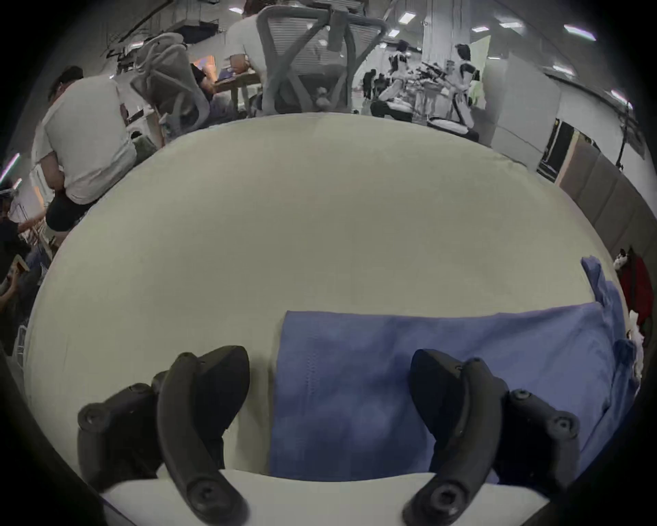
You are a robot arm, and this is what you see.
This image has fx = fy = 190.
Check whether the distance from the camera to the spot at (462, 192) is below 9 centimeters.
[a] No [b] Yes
[a] No
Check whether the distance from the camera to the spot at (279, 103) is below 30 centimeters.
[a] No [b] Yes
[a] No
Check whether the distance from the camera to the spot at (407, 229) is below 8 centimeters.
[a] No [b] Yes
[a] No
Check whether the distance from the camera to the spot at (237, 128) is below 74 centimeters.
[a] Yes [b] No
[a] Yes
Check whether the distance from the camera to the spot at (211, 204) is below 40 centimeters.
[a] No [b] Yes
[b] Yes
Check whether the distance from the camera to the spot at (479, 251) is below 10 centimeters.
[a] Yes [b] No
[b] No
